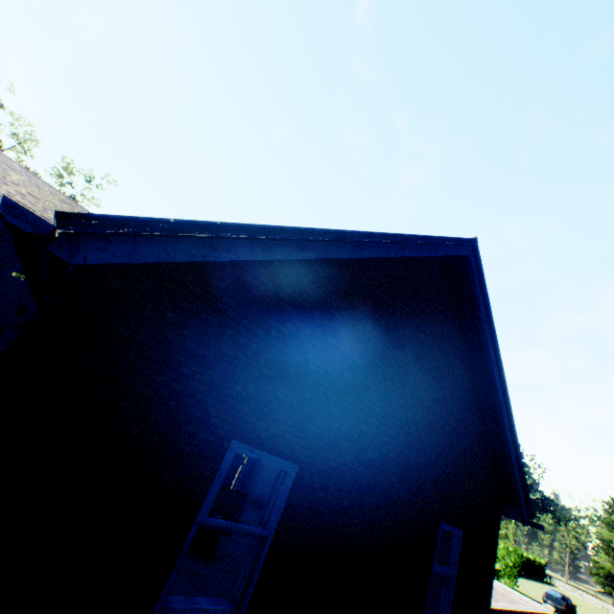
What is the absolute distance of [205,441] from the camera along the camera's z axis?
3.13m

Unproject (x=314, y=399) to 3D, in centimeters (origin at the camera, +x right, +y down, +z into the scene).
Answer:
(10, 123, 409)

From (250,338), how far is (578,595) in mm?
94265

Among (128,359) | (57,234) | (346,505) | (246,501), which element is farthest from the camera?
(246,501)

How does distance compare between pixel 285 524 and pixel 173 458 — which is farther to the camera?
pixel 285 524

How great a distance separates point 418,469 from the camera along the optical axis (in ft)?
18.2

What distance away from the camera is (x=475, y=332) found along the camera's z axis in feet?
22.9

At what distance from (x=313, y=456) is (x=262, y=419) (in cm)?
98

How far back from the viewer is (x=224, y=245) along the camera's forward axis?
2.85 metres

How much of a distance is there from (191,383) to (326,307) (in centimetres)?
207

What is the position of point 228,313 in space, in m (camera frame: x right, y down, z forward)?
(-0.86, 0.07, 3.39)

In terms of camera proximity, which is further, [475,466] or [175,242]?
[475,466]

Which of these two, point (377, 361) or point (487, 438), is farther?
point (487, 438)

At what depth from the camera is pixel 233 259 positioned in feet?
9.52

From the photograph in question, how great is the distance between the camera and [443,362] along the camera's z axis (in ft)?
21.0

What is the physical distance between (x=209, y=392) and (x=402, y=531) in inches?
169

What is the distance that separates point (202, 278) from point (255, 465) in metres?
13.7

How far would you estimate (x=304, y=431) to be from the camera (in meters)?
3.95

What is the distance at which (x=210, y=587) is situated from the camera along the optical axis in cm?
560

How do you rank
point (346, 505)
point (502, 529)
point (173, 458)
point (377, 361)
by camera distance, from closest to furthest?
point (173, 458), point (346, 505), point (377, 361), point (502, 529)

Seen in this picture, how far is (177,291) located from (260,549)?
303 centimetres

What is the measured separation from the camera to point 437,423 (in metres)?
6.09

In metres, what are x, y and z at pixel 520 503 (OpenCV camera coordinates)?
(5.07, 4.66, 7.29)
